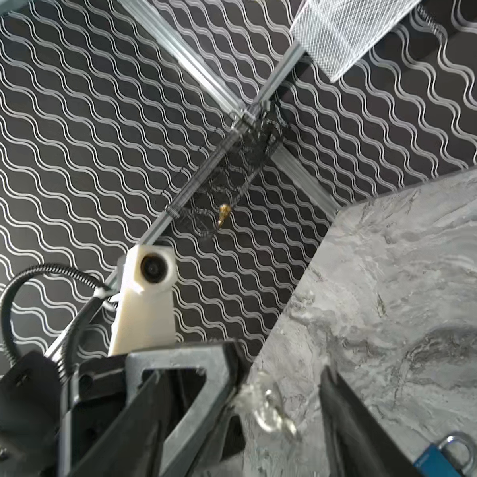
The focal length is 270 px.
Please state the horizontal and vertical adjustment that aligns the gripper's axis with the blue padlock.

193 mm right and 236 mm down, roughly.

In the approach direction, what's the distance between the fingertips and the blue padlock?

Still 82 mm.

